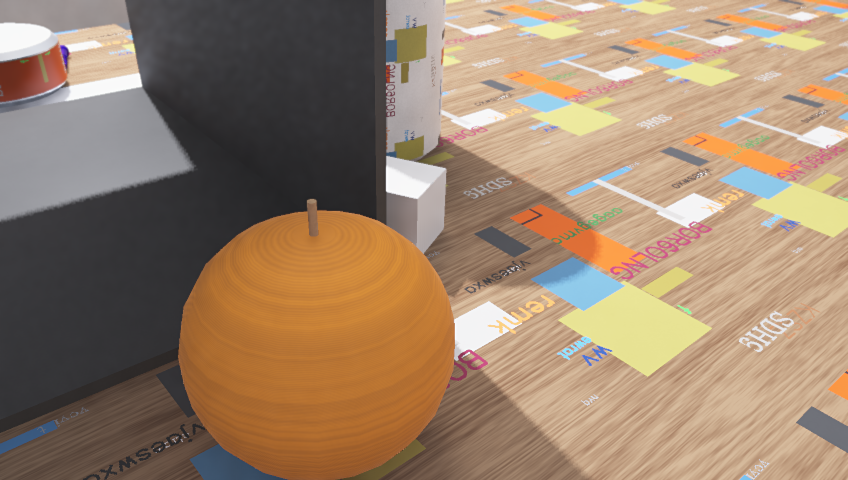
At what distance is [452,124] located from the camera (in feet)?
1.485

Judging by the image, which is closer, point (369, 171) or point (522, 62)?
point (369, 171)

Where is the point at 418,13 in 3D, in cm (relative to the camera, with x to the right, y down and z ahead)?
(-0.3, -11.4, 35.1)

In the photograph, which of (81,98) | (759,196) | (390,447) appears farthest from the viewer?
(81,98)

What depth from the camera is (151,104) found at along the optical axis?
0.453 metres

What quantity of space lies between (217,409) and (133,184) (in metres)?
0.216

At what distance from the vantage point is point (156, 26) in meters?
0.421

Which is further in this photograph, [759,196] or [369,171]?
[759,196]

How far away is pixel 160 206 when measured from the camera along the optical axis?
33.9cm

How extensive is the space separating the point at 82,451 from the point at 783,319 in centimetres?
26.4

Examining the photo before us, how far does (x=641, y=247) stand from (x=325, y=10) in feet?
0.585

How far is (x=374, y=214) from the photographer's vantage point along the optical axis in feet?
0.940

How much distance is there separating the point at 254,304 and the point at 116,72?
1.382ft

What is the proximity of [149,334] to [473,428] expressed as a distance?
0.124 metres

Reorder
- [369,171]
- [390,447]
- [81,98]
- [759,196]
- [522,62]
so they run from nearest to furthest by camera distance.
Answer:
[390,447]
[369,171]
[759,196]
[81,98]
[522,62]

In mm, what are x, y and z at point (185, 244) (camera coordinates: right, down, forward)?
(-106, 2, 310)

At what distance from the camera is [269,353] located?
0.557 feet

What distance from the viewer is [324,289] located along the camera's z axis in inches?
6.89

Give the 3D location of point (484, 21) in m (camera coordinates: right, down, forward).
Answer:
(0.059, -0.212, 0.677)

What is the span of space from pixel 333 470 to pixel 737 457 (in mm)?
130

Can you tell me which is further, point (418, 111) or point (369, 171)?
point (418, 111)

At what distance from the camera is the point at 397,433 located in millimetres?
184

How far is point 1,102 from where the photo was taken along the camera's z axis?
1.477 feet
